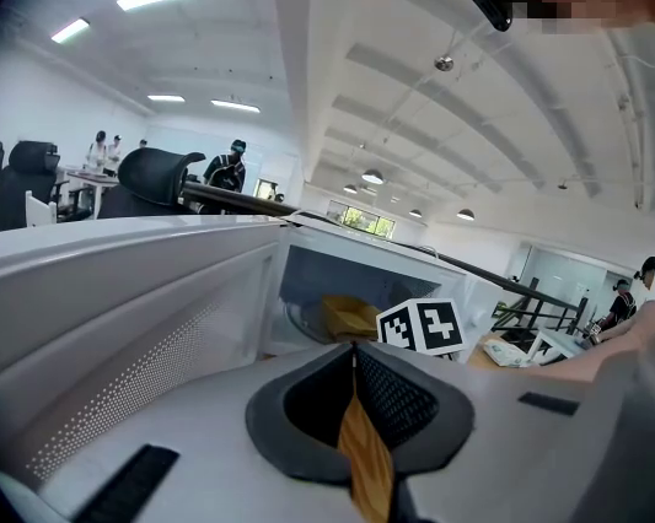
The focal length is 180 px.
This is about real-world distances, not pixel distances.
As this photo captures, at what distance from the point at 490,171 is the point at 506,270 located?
3061mm

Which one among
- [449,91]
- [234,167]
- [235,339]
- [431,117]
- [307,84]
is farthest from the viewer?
[431,117]

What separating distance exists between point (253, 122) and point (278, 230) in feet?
19.074

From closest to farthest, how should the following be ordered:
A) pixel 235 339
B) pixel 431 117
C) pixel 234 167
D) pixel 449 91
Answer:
pixel 235 339
pixel 234 167
pixel 449 91
pixel 431 117

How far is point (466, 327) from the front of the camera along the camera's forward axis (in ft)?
0.971

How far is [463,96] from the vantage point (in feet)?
6.443

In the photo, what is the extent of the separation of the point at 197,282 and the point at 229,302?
0.206ft

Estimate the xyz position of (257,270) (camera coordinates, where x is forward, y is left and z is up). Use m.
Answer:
(0.197, 0.075, -0.010)

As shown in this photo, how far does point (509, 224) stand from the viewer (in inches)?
157.06

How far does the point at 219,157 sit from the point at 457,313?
227.5 cm

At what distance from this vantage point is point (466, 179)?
4.633 metres

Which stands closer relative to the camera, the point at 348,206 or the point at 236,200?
the point at 236,200

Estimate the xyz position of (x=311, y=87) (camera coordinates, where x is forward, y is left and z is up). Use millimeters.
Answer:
(1518, 229, 1816)

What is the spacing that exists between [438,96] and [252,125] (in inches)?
178.96

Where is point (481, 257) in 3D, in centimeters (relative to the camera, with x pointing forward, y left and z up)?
(480.5, -493.4, 9.9)

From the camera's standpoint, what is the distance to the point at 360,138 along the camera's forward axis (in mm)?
4865

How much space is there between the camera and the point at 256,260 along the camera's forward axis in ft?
0.594

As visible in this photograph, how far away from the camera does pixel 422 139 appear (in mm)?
3806

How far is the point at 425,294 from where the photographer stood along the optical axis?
0.352 meters

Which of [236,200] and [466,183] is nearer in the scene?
[236,200]

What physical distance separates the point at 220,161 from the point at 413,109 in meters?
3.821

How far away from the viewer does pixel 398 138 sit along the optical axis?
411.8 cm

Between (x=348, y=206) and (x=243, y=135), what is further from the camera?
(x=348, y=206)
